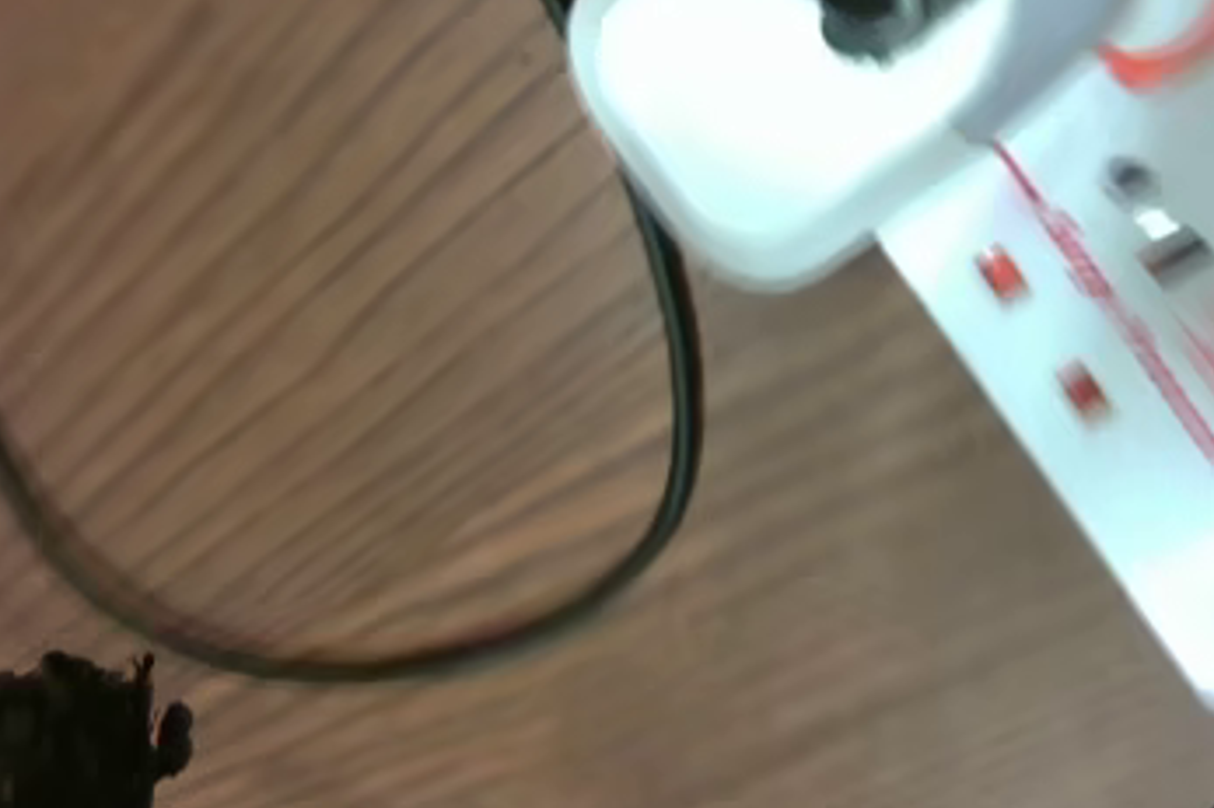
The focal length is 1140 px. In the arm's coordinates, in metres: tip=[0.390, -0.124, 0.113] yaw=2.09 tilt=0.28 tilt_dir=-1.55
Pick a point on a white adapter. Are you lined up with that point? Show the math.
White adapter: at (732, 92)
Where the gripper would land: (871, 311)
Gap right in the image ≈ -0.012 m
Gap up in the image ≈ 0.045 m
Image right, in the arm's axes = (cos(yaw), sin(yaw)) = (cos(2.09), sin(2.09)) = (-0.496, 0.868)
Image up, in the arm's axes = (-sin(yaw), cos(yaw)) = (-0.868, -0.496)
Move = gap right × image right + gap up × image up = -0.012 × (-0.496, 0.868) + 0.045 × (-0.868, -0.496) = (-0.033, -0.033) m
New position = tip + move = (0.390, -0.124) + (-0.033, -0.033) = (0.357, -0.157) m
Length of the move = √((-0.033)² + (-0.033)²) = 0.047 m
Lined up (within 0.02 m)? 0.047 ≥ 0.02, so no
